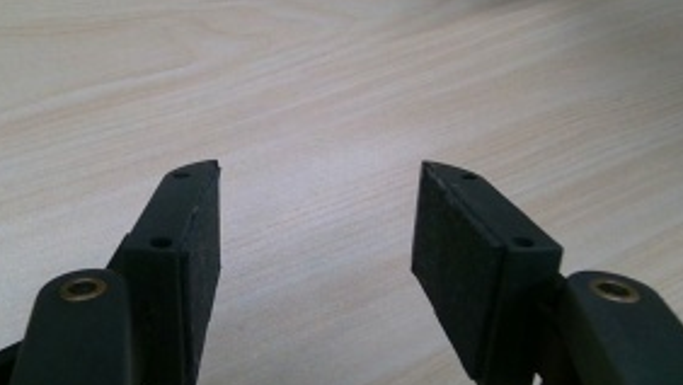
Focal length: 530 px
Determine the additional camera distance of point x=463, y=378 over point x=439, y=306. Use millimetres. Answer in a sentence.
How much farther point x=463, y=378 is than point x=439, y=306 from the camera: 43 mm.
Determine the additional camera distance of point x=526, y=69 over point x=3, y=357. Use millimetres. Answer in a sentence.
How much farther point x=526, y=69 is than point x=3, y=357 from the camera: 162 mm.
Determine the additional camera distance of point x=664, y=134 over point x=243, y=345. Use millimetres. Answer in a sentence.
How much farther point x=664, y=134 is than point x=243, y=345 from the camera: 86 mm.
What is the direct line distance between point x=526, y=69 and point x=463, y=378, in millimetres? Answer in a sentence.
From point x=526, y=69 to point x=463, y=378 it is 137 mm.
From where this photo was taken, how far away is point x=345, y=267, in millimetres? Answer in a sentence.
From the lens, point x=345, y=267 is about 157 mm away.
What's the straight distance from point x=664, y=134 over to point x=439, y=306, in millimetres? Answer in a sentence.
The 3D distance between point x=664, y=134 and point x=439, y=306 comes to 168 mm.
